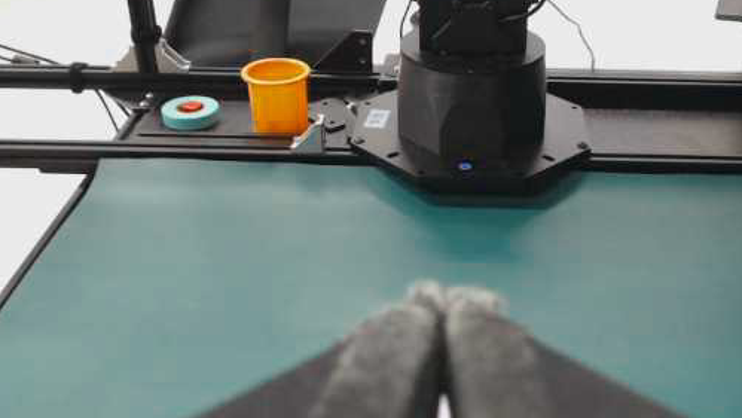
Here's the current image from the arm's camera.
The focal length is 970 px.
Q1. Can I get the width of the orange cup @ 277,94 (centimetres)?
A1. 5.4 centimetres

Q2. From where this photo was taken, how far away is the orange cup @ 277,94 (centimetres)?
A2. 87.2 centimetres

